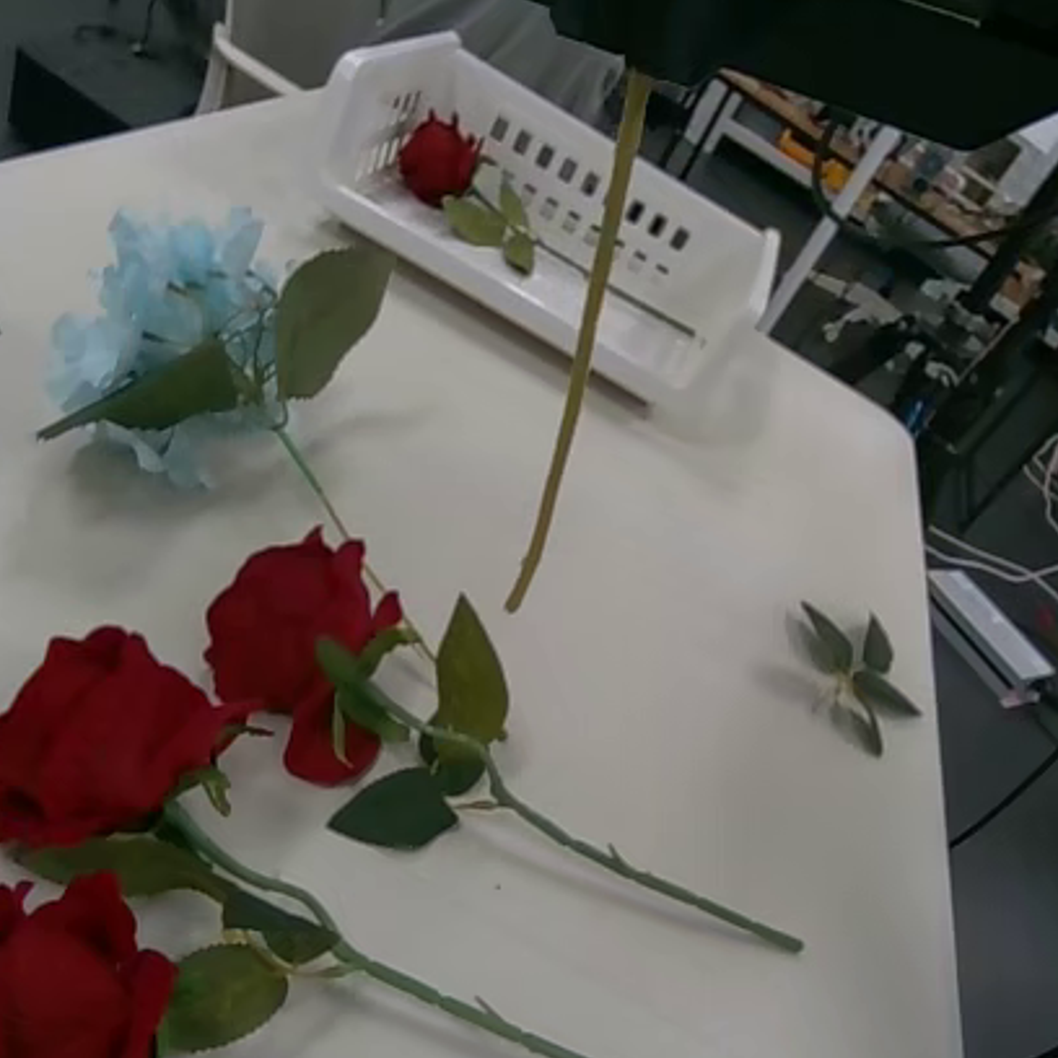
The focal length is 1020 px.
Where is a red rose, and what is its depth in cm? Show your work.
Pixel: (442, 151)
Edge pixels: (408, 190), (465, 133)
Span in the image = sqrt((465 - 408)**2 + (190 - 133)**2) = 81 px
Actual span ~ 7.0 cm
Distance from the camera = focal length * actual span / span in the image = 1020 * 7.0 / 81 = 88.1 cm
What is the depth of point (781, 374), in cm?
106.2
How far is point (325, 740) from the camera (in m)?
0.42
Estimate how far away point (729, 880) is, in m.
0.50
